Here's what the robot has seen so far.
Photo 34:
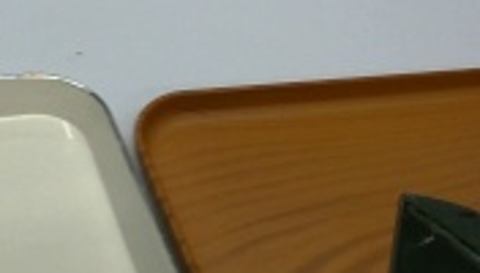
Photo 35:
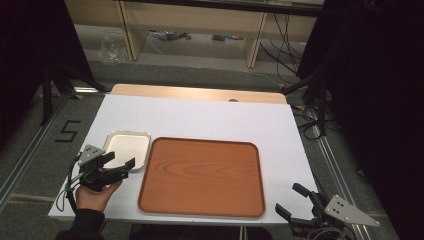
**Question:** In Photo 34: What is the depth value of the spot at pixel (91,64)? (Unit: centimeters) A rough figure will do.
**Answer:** 30 cm.

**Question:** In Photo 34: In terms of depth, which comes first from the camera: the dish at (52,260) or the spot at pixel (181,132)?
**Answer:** The dish at (52,260).

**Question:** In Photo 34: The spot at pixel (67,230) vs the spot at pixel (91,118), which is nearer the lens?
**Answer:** The spot at pixel (67,230).

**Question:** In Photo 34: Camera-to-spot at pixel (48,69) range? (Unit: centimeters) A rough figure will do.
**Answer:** 29 cm.

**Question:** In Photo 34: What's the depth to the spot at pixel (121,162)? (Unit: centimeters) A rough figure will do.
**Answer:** 24 cm.

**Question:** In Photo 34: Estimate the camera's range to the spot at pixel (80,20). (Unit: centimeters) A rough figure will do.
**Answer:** 33 cm.

